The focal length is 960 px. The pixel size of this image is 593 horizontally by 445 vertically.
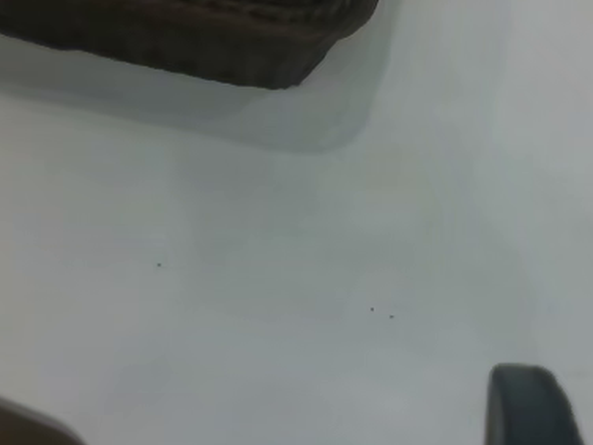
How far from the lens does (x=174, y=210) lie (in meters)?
0.489

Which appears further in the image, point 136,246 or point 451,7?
point 451,7

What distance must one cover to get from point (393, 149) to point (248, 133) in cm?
7.8

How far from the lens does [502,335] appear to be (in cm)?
46.1

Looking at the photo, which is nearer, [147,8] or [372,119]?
[147,8]

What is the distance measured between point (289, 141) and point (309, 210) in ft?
0.145

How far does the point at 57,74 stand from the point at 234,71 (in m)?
0.101

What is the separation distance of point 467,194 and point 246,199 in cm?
11.5

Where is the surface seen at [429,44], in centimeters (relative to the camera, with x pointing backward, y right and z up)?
(-54.8, 7.6, 10.2)

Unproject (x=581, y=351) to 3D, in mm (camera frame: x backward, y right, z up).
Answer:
(-458, 135, -61)

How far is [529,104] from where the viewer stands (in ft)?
1.735

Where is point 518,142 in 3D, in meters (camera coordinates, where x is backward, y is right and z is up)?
(-0.516, 0.120, 0.043)

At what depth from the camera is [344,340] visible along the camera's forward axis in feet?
1.501

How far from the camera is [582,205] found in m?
0.497

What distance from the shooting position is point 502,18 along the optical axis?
1.833ft

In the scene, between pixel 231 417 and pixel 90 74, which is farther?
pixel 90 74

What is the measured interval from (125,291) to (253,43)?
134 mm

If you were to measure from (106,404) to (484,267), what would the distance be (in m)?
0.194

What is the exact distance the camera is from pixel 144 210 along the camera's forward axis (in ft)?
1.603

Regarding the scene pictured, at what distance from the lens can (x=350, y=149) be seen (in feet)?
1.676

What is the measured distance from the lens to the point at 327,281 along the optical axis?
472 millimetres
